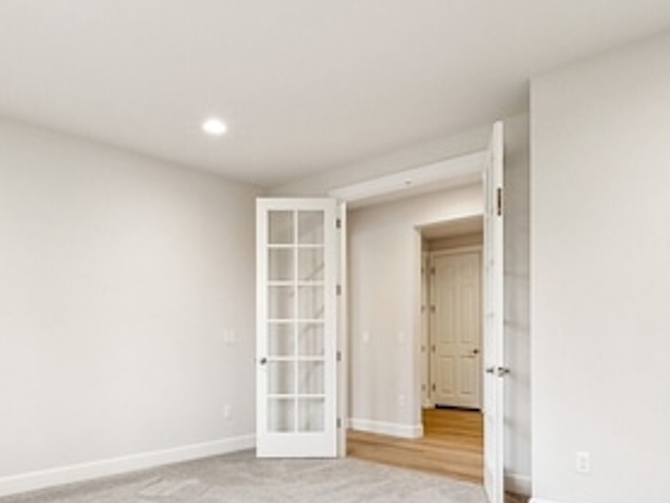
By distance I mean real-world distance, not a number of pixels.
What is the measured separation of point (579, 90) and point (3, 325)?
387cm

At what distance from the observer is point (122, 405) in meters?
4.19

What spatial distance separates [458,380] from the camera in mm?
7996

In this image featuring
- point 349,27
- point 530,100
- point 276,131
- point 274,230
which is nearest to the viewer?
point 349,27

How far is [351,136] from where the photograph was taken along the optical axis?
4.39 m

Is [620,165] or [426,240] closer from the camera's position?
[620,165]

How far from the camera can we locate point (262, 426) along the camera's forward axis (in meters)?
4.68

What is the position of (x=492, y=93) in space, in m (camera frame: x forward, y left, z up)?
(3.64, -0.97, 0.94)

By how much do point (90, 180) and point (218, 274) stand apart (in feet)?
4.54

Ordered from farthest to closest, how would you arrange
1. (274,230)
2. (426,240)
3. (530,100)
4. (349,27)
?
(426,240) → (274,230) → (530,100) → (349,27)

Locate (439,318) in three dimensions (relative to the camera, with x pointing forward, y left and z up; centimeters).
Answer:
(842, -159, -110)

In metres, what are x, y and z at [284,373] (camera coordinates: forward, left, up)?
(5.11, 0.49, -1.21)

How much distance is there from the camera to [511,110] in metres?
3.87

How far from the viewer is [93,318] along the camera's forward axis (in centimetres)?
413

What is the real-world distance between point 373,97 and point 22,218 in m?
2.54

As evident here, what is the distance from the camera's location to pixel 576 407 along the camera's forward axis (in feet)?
9.75

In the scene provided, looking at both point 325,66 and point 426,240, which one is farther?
point 426,240

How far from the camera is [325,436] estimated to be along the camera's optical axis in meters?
4.66

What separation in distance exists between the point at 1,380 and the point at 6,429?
33 cm

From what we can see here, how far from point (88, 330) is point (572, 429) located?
341 centimetres

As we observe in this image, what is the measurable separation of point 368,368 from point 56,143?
12.3 feet

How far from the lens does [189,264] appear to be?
16.0 feet

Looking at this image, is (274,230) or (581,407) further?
(274,230)
